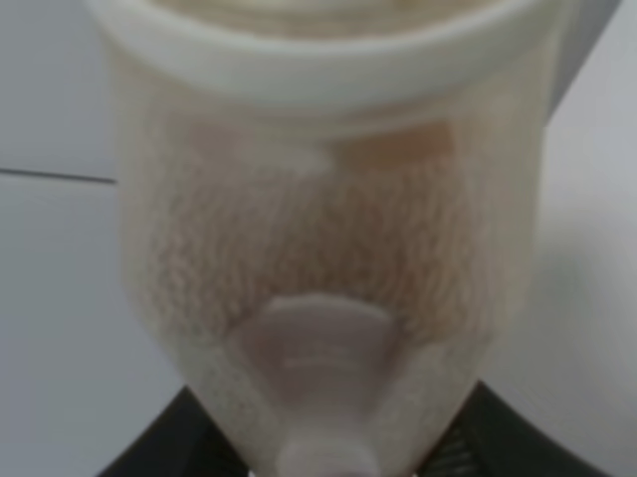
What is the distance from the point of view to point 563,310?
0.22 m

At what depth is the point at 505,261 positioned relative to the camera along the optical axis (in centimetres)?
23.3

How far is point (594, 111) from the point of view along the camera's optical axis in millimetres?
216

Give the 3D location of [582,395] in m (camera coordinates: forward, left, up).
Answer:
(0.215, -0.093, -0.057)

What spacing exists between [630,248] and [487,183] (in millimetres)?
55

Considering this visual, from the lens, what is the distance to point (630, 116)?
0.665 ft

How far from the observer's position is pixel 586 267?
0.709 feet

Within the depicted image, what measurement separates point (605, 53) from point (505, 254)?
0.260ft

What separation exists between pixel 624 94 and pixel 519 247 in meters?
0.06

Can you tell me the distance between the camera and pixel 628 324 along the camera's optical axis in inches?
7.87

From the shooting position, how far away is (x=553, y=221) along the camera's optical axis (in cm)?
23.0

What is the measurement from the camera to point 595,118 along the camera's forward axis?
21.6 cm

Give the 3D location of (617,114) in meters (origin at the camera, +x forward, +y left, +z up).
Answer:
(0.207, -0.102, 0.041)

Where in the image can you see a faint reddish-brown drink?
(393,149)

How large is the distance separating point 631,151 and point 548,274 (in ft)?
0.18
